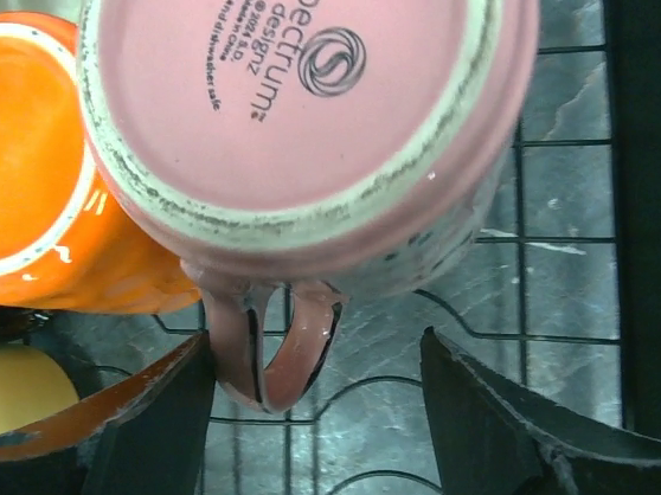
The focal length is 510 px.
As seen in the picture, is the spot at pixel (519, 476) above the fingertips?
Nope
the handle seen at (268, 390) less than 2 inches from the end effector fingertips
Yep
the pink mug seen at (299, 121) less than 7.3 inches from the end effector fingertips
Yep
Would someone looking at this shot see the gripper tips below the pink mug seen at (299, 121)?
Yep
